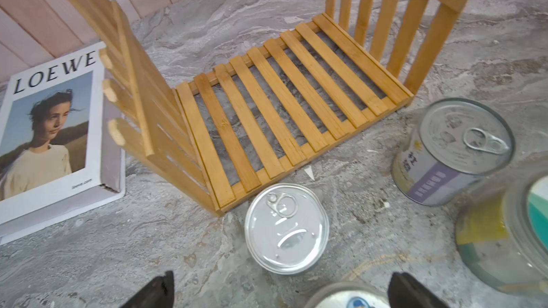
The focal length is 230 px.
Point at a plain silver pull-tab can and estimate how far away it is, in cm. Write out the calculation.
Location: (286, 228)
Edge pixels: (245, 228), (329, 228)
Span in pixels = 329 - 245 = 84 px
Physical span ≈ 7.5 cm
Depth = focal length × physical span / span in pixels = 230 × 7.5 / 84 = 20.5 cm
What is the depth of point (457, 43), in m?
0.355
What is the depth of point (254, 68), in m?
0.375
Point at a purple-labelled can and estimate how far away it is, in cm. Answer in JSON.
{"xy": [452, 151], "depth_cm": 19.9}
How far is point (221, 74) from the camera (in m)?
0.350
